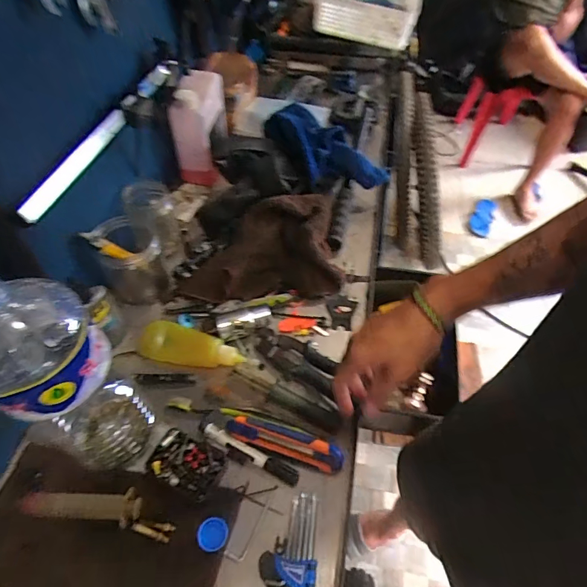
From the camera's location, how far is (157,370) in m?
0.576

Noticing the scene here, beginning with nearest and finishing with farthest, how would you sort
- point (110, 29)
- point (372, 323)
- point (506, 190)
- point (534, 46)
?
point (372, 323) < point (110, 29) < point (534, 46) < point (506, 190)

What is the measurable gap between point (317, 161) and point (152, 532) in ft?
2.131

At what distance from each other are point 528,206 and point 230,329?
2.047 m

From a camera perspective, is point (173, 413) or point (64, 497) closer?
point (64, 497)

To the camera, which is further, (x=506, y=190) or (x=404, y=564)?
(x=506, y=190)

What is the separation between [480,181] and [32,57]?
2337mm

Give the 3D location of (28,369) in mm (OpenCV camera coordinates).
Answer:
(-196, 56, 301)

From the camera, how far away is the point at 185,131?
722 mm

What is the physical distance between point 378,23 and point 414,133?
55.1cm

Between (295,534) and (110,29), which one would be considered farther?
(110,29)

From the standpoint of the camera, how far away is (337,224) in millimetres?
729

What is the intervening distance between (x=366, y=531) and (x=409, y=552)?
16.9cm

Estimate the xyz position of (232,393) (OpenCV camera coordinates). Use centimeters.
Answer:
(-8.4, 13.7, 55.6)

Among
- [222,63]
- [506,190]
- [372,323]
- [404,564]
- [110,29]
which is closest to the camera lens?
[372,323]

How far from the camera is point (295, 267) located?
0.667 m

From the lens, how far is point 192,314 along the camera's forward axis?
2.092 ft

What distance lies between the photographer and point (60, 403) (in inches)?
13.41

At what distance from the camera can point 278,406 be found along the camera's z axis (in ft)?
1.774

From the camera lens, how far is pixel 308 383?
553mm

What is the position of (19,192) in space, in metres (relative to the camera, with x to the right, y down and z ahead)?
(-0.309, -0.113, 0.458)

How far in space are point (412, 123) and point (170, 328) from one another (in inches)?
48.43

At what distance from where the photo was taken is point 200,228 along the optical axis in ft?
2.405
